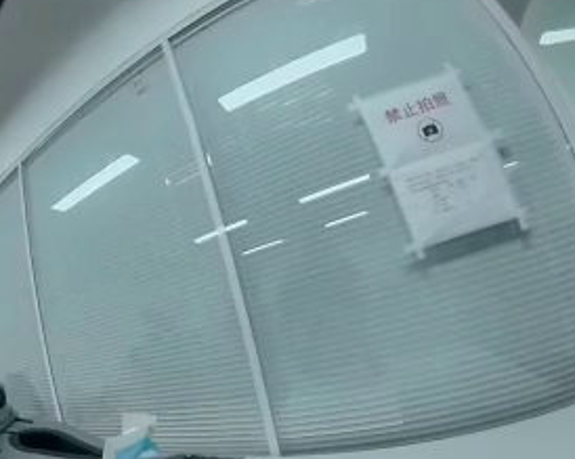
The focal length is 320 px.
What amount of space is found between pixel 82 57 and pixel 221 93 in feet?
3.115

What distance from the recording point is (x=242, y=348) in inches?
37.39

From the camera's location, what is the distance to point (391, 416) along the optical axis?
82.3 cm

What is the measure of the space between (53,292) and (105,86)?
3.358ft

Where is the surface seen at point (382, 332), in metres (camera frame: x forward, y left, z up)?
(0.879, -0.276, -0.275)

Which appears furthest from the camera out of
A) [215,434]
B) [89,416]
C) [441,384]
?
[89,416]

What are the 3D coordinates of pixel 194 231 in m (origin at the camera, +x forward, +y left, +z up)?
(1.062, 0.315, -0.001)

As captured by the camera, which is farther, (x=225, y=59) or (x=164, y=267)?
(x=225, y=59)

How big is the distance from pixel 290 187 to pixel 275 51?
51.3cm

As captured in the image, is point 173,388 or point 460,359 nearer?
point 460,359

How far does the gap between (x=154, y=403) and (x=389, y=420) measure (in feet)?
2.685

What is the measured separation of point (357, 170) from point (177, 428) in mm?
1059

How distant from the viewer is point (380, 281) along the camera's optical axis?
90.6cm

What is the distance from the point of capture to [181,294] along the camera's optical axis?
1.034 m

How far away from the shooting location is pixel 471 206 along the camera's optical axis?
2.871 ft

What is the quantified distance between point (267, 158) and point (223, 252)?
33.7cm

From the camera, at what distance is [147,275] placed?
1.081 metres

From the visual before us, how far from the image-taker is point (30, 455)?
12.2 cm

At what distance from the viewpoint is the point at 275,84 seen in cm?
108.8

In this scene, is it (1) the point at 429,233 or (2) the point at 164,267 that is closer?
(1) the point at 429,233

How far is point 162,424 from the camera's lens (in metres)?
0.960

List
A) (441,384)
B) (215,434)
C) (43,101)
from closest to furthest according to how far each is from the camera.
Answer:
(441,384)
(215,434)
(43,101)

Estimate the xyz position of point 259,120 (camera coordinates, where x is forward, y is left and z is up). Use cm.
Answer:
(107.9, 8.3, 36.7)
